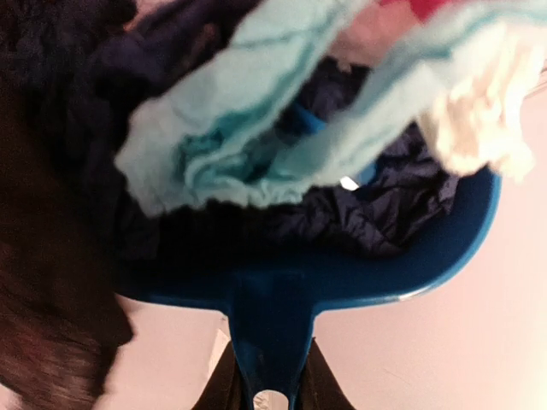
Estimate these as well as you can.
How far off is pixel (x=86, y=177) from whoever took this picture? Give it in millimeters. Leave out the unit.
78

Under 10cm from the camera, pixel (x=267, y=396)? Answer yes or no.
Yes.

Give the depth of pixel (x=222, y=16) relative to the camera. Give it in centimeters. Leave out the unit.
6.8

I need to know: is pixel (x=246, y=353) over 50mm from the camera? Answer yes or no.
Yes.

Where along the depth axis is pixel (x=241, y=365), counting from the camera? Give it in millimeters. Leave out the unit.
70

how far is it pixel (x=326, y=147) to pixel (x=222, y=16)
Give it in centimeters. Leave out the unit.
4.5

